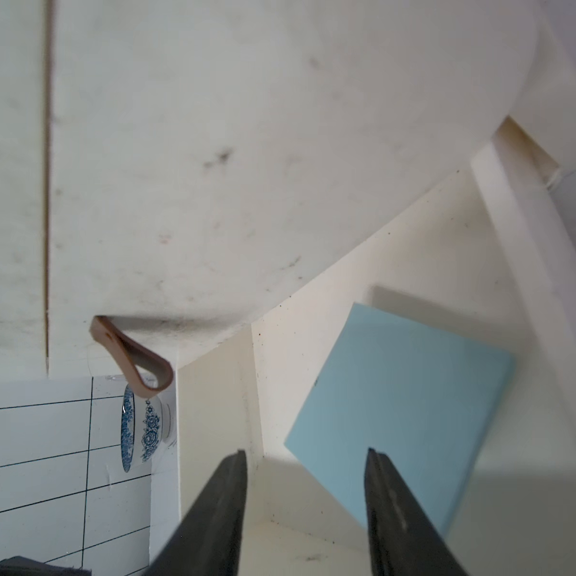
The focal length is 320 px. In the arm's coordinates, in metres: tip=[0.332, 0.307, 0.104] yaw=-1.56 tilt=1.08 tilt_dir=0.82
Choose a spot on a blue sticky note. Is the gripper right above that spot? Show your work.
Blue sticky note: pixel (400, 414)
Spot straight below the gripper: (430, 440)
Gap right in the image ≈ -0.014 m
Gap up in the image ≈ 0.007 m
Image right, in the arm's axes = (cos(yaw), sin(yaw)) = (cos(-1.56), sin(-1.56)) = (0.011, -1.000)
Image up, in the arm's axes = (-sin(yaw), cos(yaw)) = (1.000, 0.011)
Move = gap right * image right + gap up * image up = -0.014 * (0.011, -1.000) + 0.007 * (1.000, 0.011) = (0.007, 0.014) m
Target = tip + move = (0.332, 0.307) + (0.007, 0.014) = (0.339, 0.321) m
Length of the move = sqrt(0.007^2 + 0.014^2) = 0.016 m
Lined up (within 0.02 m)? 0.016 < 0.02, so yes
